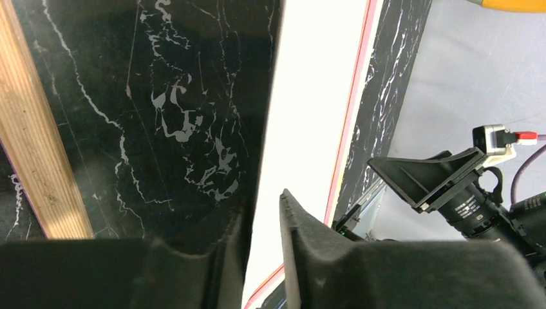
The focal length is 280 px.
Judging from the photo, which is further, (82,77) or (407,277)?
(82,77)

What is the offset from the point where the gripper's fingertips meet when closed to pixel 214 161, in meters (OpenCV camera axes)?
(-0.040, -0.014, 0.074)

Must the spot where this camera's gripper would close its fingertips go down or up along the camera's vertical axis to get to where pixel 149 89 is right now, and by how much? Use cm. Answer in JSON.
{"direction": "up", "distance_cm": 5.7}

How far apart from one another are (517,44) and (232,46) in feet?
1.820

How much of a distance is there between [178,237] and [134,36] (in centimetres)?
11.5

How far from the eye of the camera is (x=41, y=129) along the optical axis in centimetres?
11.3

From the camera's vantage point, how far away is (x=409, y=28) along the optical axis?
0.456 m

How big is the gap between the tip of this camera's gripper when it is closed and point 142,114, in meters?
0.083

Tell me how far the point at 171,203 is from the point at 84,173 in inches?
2.65

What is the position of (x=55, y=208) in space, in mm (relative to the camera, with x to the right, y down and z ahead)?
(-97, 24, 126)

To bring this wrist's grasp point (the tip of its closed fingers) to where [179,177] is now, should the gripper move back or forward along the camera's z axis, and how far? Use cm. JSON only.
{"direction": "forward", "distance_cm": 5.1}

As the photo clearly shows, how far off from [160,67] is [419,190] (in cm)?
33.0

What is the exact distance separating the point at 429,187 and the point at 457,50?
358 millimetres

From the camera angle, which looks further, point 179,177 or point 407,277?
point 179,177

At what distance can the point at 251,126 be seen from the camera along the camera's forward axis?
241 millimetres

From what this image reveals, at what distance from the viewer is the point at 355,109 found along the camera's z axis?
358 mm

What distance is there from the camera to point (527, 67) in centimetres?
48.2

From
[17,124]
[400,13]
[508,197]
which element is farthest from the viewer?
[508,197]

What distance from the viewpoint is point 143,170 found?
0.176m

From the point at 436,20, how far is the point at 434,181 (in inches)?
14.85

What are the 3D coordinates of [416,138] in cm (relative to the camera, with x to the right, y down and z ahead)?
(35.3, -4.4, 65.9)

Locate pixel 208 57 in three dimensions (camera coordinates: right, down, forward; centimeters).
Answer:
(-3.9, -6.5, 18.1)

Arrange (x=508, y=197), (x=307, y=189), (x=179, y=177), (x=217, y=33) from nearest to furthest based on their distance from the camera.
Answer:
(x=217, y=33) → (x=179, y=177) → (x=307, y=189) → (x=508, y=197)

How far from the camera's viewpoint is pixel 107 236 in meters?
0.174

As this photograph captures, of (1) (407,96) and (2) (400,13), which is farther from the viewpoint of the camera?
(1) (407,96)

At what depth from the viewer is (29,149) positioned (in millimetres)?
111

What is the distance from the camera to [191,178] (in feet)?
0.689
